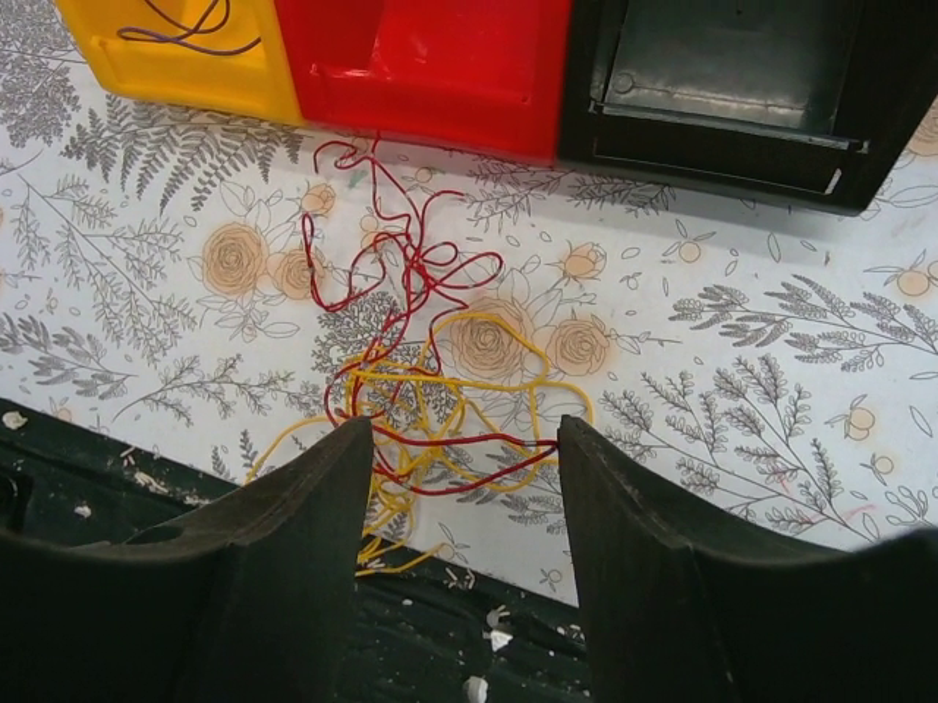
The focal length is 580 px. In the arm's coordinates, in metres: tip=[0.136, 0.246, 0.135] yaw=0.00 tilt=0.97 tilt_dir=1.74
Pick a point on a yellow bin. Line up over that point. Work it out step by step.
Yellow bin: pixel (157, 72)
Where the gripper would land: (530, 419)
Offset right in the image ≈ -0.175 m
Offset up in the image ≈ 0.169 m
Image right, in the arm's axes = (cos(yaw), sin(yaw)) = (cos(0.00), sin(0.00)) = (1.000, 0.000)
Image up, in the arm's axes = (-sin(yaw), cos(yaw)) = (0.000, 1.000)
Move = offset right × image right + offset up × image up = -0.175 × (1.000, 0.000) + 0.169 × (0.000, 1.000) = (-0.175, 0.169) m
Target = tip + move = (0.136, 0.246) + (-0.175, 0.169) = (-0.039, 0.415) m
Length of the move = √((-0.175)² + 0.169²) = 0.243 m
Lined up before the move (within 0.02 m)? 0.243 ≥ 0.02, so no
